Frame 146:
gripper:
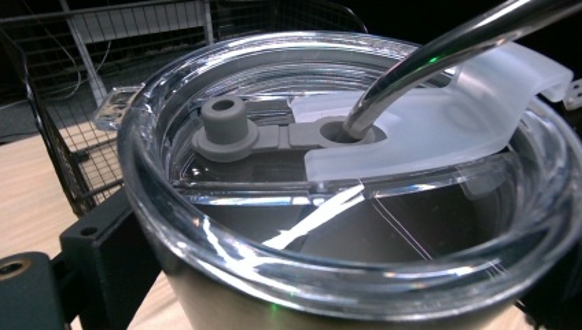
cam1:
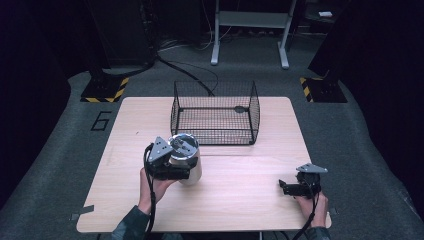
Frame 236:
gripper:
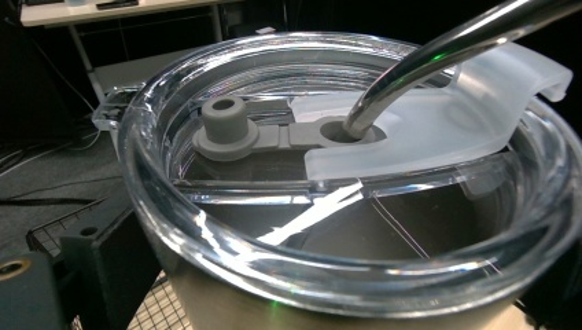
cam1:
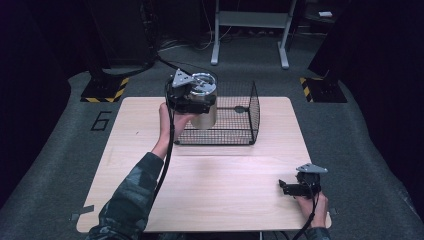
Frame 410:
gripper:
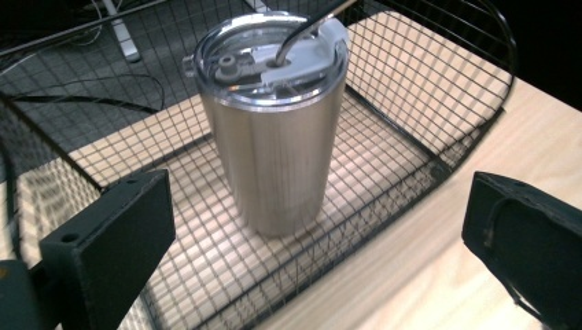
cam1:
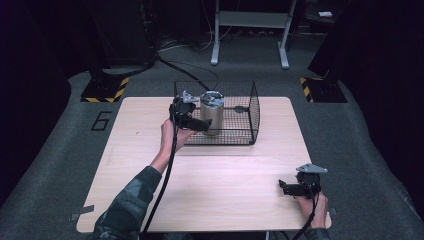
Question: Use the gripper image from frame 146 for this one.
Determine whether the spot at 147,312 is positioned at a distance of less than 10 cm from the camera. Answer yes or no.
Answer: No

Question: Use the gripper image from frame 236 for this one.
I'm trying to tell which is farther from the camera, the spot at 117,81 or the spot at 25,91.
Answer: The spot at 117,81

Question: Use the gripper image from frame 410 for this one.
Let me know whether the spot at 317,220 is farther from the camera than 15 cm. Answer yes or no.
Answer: Yes

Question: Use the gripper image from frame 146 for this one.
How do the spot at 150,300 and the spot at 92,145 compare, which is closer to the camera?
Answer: The spot at 150,300

